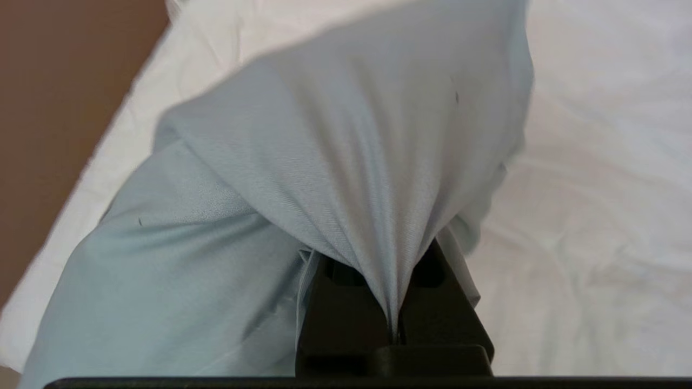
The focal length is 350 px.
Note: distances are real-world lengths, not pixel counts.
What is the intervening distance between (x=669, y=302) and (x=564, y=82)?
35.0 cm

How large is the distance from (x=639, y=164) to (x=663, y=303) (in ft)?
0.617

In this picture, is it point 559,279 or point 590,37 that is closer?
point 559,279

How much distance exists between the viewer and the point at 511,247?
44.3 cm

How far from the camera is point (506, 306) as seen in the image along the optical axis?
1.343 ft

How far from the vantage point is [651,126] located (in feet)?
1.602

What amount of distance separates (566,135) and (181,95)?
700 mm

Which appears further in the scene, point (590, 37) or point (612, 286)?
point (590, 37)

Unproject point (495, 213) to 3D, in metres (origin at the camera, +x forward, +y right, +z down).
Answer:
(0.469, 0.199, 0.023)

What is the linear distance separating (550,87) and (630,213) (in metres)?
0.233

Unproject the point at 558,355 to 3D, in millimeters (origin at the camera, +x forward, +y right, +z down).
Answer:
(376, 231, 175)

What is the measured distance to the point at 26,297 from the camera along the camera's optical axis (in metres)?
0.548

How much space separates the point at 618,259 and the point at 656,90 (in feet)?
0.960

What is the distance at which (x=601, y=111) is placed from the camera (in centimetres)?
51.6

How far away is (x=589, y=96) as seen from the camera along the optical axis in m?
0.534

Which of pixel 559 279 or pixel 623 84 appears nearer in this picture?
pixel 559 279

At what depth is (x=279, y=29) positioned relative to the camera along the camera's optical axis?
754 millimetres

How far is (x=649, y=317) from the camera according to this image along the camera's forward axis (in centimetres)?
37.8

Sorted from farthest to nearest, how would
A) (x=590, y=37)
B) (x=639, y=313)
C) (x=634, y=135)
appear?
(x=590, y=37)
(x=634, y=135)
(x=639, y=313)

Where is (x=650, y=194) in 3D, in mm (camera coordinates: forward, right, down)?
(442, 389, -3)

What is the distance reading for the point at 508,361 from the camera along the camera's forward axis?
1.252 ft

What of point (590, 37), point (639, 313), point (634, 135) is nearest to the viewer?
point (639, 313)

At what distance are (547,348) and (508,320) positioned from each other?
4.7 centimetres
